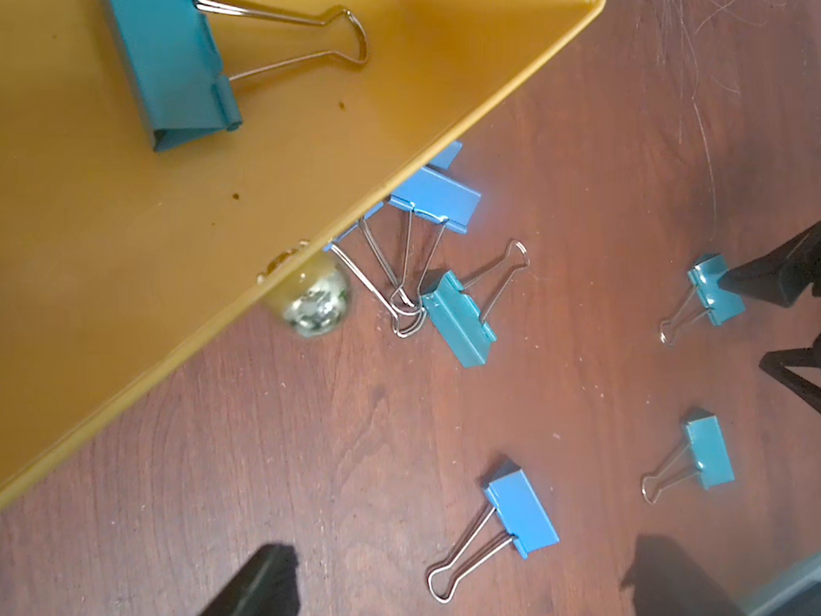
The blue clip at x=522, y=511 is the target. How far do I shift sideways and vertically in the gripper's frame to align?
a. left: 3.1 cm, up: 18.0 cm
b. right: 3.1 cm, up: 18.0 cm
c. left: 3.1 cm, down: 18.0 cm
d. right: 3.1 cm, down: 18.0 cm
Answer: d.
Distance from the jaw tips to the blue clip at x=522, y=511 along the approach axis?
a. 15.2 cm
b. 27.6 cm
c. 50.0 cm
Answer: a.
